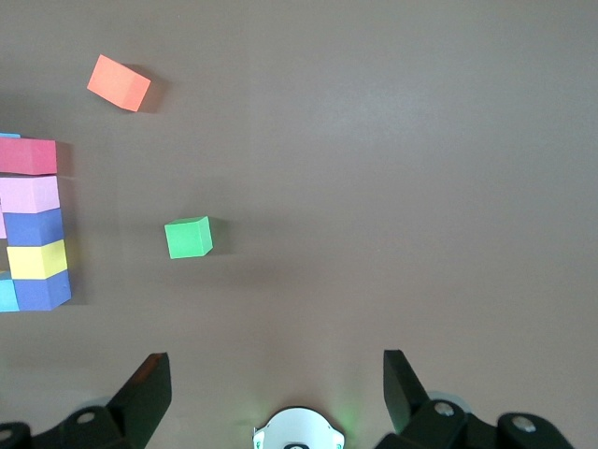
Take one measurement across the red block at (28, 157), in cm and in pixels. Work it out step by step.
True size ≈ 5.9 cm
Edges: (28, 138), (28, 174)
Size in pixels = 174 - 138 = 36 px
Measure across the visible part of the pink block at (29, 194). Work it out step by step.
True size ≈ 6.1 cm
Edges: (28, 176), (30, 212)
Size in pixels = √((30 - 28)² + (212 - 176)²) = 36 px
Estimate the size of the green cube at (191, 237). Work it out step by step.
True size ≈ 7.3 cm
Edges: (167, 241), (210, 234)
Size in pixels = √((210 - 167)² + (241 - 234)²) = 44 px
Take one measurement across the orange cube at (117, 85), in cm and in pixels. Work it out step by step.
True size ≈ 6.1 cm
Edges: (109, 101), (127, 67)
Size in pixels = √((127 - 109)² + (101 - 67)²) = 38 px
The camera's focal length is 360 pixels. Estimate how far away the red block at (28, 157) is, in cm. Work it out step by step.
Depth = focal length · true size / size in pixels = 360 · 5.9 / 36 = 59.0 cm
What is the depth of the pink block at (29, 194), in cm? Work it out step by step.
Depth = focal length · true size / size in pixels = 360 · 6.1 / 36 = 61.0 cm
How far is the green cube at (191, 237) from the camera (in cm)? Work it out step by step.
Depth = focal length · true size / size in pixels = 360 · 7.3 / 44 = 59.7 cm
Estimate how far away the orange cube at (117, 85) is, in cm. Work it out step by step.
Depth = focal length · true size / size in pixels = 360 · 6.1 / 38 = 57.8 cm
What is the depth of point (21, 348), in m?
0.741
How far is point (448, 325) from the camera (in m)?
0.701
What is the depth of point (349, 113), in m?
0.630
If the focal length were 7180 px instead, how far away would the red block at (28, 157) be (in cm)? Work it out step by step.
Depth = focal length · true size / size in pixels = 7180 · 5.9 / 36 = 1176.7 cm
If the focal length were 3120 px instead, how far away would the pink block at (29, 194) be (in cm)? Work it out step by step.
Depth = focal length · true size / size in pixels = 3120 · 6.1 / 36 = 528.7 cm
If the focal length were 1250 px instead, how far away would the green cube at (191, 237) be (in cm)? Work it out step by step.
Depth = focal length · true size / size in pixels = 1250 · 7.3 / 44 = 207.4 cm
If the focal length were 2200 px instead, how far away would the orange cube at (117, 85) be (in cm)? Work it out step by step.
Depth = focal length · true size / size in pixels = 2200 · 6.1 / 38 = 353.2 cm
